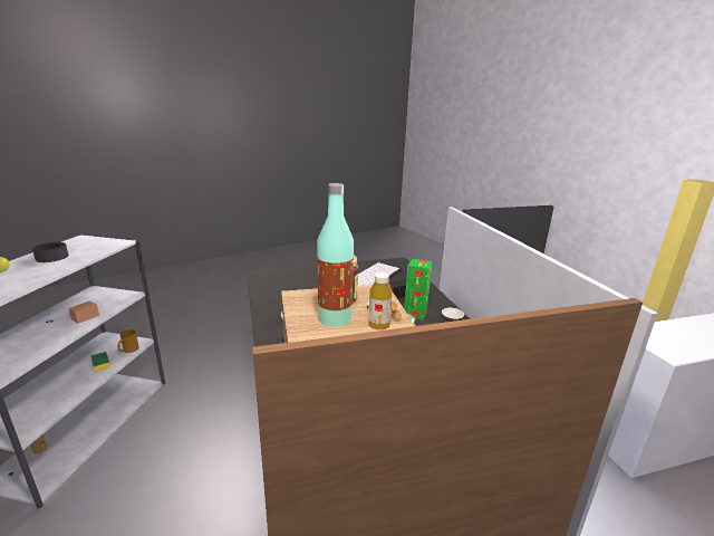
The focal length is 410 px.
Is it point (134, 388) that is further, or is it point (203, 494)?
point (134, 388)

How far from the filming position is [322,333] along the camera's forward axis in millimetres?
871

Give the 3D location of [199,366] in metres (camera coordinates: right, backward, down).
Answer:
(-0.901, -2.355, 0.563)

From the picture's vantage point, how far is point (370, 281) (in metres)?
1.723

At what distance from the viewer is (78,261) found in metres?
1.655

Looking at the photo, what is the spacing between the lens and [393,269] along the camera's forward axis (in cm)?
185.1

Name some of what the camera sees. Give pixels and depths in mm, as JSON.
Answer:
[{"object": "bottle", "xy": [379, 303], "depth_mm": 865}, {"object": "box", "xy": [417, 288], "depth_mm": 1434}]

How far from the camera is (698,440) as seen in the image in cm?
176.6

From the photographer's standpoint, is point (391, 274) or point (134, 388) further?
point (134, 388)

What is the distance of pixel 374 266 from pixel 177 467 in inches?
46.79

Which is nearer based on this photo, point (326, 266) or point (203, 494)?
point (326, 266)

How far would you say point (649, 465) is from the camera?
1731mm

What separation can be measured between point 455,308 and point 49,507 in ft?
5.533

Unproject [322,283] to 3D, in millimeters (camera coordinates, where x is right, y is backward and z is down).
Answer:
(-71, -865, 32)

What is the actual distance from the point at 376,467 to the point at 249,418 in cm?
134.5

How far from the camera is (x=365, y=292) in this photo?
1.060m

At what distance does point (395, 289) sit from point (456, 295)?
0.534 meters

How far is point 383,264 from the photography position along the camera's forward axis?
190.9 centimetres
